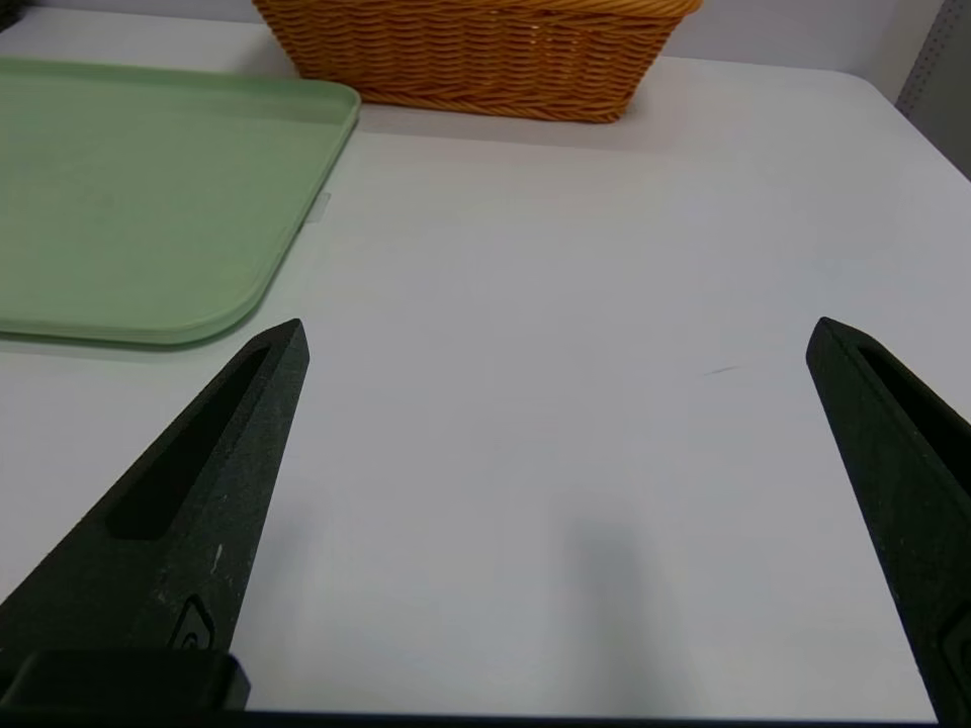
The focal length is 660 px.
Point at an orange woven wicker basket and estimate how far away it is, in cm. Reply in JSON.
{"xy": [545, 59], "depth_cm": 40.9}
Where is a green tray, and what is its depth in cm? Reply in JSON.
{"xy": [82, 195], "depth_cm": 33.5}
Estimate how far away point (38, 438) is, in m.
0.22
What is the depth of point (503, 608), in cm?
18.8
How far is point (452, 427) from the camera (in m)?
0.24
